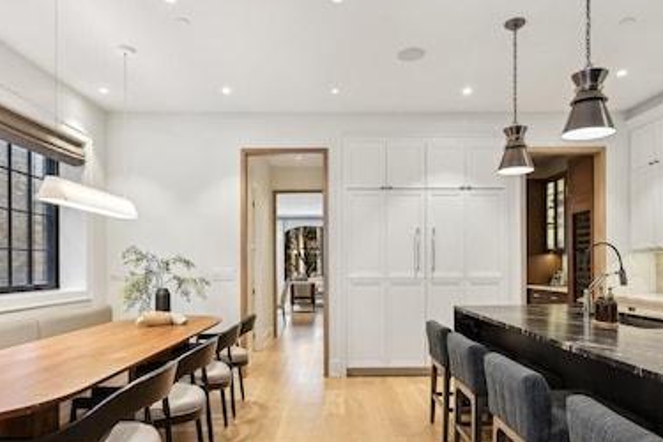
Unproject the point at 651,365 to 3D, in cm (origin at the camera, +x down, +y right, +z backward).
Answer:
(45, 100, -144)

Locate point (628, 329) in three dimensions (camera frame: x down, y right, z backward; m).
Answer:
(0.53, 1.42, -2.23)

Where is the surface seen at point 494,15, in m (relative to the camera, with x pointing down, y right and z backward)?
(-1.33, 1.07, -3.32)

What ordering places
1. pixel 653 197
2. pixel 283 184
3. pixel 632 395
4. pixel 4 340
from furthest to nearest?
pixel 283 184 > pixel 653 197 > pixel 4 340 > pixel 632 395

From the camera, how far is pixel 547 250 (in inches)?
278

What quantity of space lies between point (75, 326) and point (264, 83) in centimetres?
270

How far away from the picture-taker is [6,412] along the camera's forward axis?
1515 mm

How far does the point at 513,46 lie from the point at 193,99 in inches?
117

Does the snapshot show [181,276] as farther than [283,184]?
No

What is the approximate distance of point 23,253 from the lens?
4.32m

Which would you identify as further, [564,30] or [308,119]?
[308,119]

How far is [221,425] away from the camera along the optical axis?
345 cm

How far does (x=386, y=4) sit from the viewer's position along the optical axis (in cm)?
320

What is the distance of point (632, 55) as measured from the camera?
391 centimetres

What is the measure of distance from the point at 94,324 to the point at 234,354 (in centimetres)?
157

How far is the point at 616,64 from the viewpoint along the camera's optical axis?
4.09 m

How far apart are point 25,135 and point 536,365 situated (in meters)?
4.11

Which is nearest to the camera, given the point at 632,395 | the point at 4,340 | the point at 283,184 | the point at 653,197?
the point at 632,395

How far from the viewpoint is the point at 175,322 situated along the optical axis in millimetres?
3775

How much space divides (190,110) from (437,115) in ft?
8.65

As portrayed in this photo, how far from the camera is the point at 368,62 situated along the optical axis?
4.07m

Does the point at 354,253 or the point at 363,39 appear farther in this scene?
the point at 354,253

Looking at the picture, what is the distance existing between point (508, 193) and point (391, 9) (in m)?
2.65
